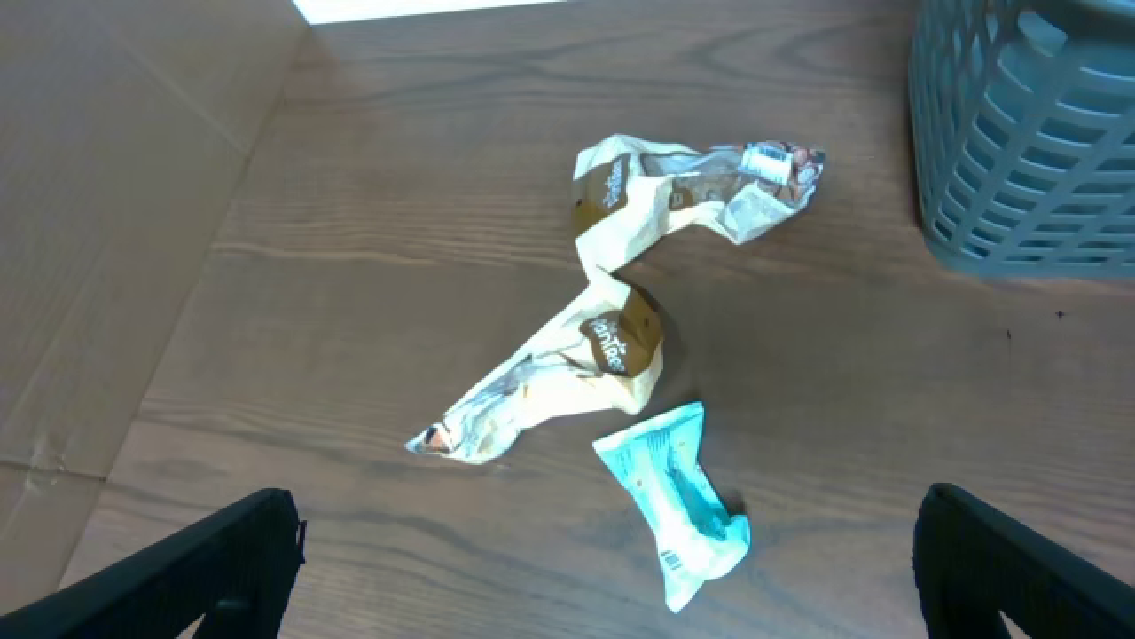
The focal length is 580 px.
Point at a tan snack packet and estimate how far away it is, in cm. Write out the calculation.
Pixel: (586, 370)
Opposite edges: (487, 461), (650, 308)
Apparent span = √((650 - 487)² + (461 - 308)²) = 224 px
Real span ≈ 17.5 cm
Distance = focal length · real span / apparent span = 580 · 17.5 / 224 = 45.3 cm
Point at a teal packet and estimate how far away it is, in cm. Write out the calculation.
Pixel: (648, 453)
Opposite edges: (646, 421), (717, 576)
Apparent span = √((717 - 646)² + (576 - 421)²) = 170 px
Real span ≈ 11.3 cm
Distance = focal length · real span / apparent span = 580 · 11.3 / 170 = 38.6 cm
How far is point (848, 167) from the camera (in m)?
0.50
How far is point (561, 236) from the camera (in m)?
0.54
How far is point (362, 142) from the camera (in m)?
0.65
